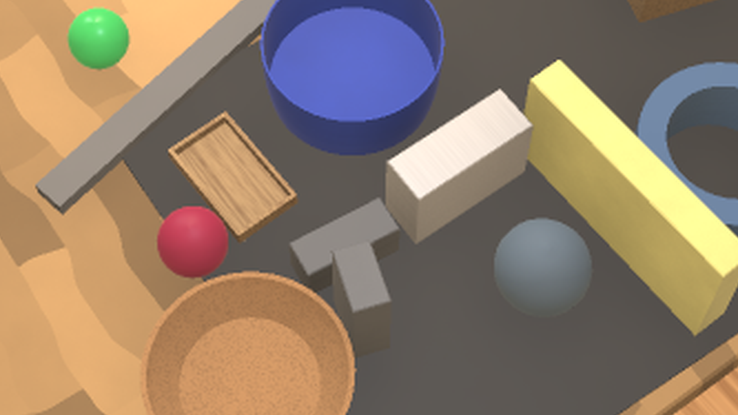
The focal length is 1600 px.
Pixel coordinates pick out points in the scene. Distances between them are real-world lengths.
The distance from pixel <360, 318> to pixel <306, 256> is 2.6 inches.
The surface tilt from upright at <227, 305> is 41°.
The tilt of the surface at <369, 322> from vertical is 0°.
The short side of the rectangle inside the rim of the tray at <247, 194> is 1.5 inches.
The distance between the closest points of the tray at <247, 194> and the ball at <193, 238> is 0.3 inches.
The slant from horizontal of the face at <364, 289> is 0°.
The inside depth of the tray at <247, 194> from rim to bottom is 0.3 inches.
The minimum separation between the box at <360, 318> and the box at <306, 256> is 0.3 inches.
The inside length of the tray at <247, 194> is 2.7 inches.
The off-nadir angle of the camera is 26°.
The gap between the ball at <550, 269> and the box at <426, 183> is 1.4 inches.
